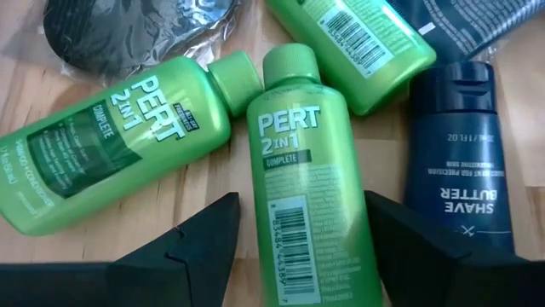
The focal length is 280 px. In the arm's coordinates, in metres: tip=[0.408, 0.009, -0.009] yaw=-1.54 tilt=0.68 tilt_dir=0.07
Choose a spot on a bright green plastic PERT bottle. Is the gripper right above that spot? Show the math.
Bright green plastic PERT bottle: at (311, 196)
Going straight down, the gripper lands at: (304, 200)
Error right in the picture ~ 0.001 m
Error up in the picture ~ -0.002 m
Picture right, in the arm's axes = (cos(yaw), sin(yaw)) = (cos(-1.54), sin(-1.54)) = (0.031, -1.000)
Picture up, in the arm's axes = (-sin(yaw), cos(yaw)) = (1.000, 0.031)
Move = error right * picture right + error up * picture up = 0.001 * (0.031, -1.000) + (-0.002) * (1.000, 0.031) = (-0.002, -0.001) m
Target = tip + move = (0.408, 0.009) + (-0.002, -0.001) = (0.406, 0.008) m
Length of the move = sqrt((-0.002)**2 + (-0.001)**2) = 0.002 m
Lined up (within 0.02 m)? 0.002 < 0.02, so yes
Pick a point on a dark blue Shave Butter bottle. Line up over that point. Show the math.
Dark blue Shave Butter bottle: at (456, 162)
Going straight down, the gripper lands at: (304, 200)
Error right in the picture ~ 0.051 m
Error up in the picture ~ 0.010 m
Picture right, in the arm's axes = (cos(yaw), sin(yaw)) = (cos(-1.54), sin(-1.54)) = (0.031, -1.000)
Picture up, in the arm's axes = (-sin(yaw), cos(yaw)) = (1.000, 0.031)
Move = error right * picture right + error up * picture up = 0.051 * (0.031, -1.000) + 0.010 * (1.000, 0.031) = (0.012, -0.051) m
Target = tip + move = (0.408, 0.009) + (0.012, -0.051) = (0.420, -0.042) m
Length of the move = sqrt(0.012**2 + (-0.051)**2) = 0.052 m
Lined up already (within 0.02 m)? 0.052 >= 0.02, so no
